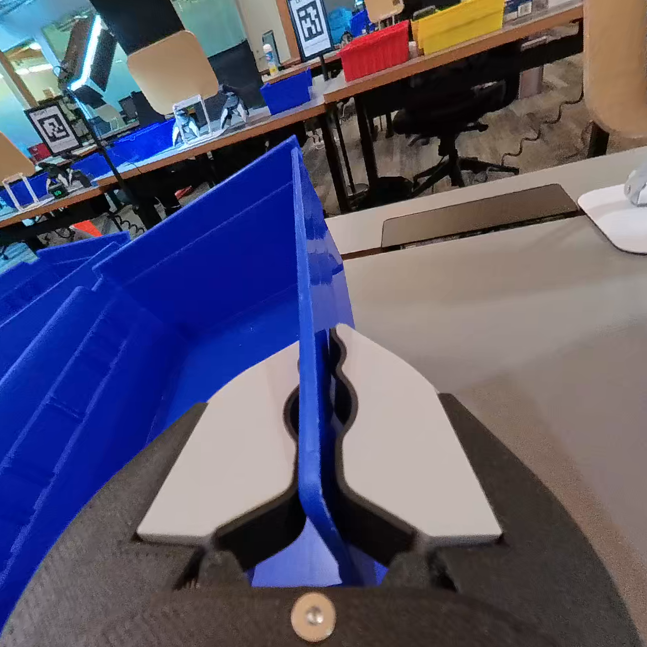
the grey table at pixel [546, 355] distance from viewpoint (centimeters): 32
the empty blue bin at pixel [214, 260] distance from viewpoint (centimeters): 34
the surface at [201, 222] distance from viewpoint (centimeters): 32
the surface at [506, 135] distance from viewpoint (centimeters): 296
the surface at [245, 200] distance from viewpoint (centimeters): 31
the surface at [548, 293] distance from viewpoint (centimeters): 38
